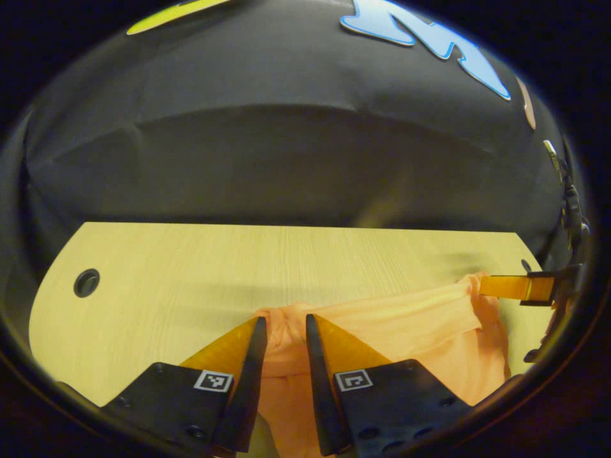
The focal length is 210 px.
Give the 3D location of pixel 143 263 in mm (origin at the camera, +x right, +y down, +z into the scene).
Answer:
(-229, 55, 219)

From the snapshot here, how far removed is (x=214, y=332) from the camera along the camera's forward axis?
0.161 m

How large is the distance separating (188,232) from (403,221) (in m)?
0.374

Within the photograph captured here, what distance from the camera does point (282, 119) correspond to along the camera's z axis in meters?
0.237

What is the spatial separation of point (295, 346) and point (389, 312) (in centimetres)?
11.7

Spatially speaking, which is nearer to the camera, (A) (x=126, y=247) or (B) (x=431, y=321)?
(B) (x=431, y=321)

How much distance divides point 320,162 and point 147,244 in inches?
11.96

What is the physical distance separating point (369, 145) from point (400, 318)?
260 mm

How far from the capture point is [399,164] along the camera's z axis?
0.283 meters

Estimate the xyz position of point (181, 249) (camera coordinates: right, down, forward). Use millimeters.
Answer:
(-178, 34, 254)

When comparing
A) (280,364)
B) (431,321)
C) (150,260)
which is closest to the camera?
(280,364)

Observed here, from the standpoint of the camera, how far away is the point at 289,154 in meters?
0.267

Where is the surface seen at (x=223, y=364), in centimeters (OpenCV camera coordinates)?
(-3.7, 7.2, 7.0)

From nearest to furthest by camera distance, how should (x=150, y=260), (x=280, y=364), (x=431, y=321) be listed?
(x=280, y=364)
(x=431, y=321)
(x=150, y=260)

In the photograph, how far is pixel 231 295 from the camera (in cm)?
20.5

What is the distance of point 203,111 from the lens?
0.214 meters

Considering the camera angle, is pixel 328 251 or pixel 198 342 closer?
pixel 198 342

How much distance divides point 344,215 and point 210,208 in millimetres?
219

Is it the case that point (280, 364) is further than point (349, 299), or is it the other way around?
point (349, 299)

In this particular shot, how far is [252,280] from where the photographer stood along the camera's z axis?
0.228 meters

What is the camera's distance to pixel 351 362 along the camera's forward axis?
7.7 cm

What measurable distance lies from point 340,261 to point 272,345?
0.162 metres

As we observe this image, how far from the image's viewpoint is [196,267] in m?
0.232
